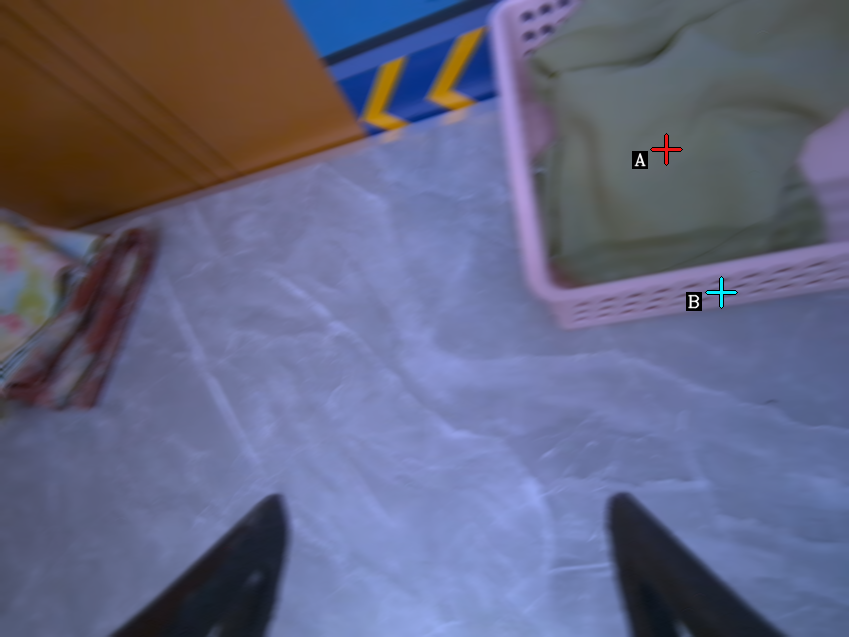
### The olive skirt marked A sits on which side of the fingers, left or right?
right

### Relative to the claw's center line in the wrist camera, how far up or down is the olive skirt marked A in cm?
up by 6.9

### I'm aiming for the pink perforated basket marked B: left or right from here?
right

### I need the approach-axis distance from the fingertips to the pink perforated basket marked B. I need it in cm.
13.5

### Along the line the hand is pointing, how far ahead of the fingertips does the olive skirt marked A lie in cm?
19.7

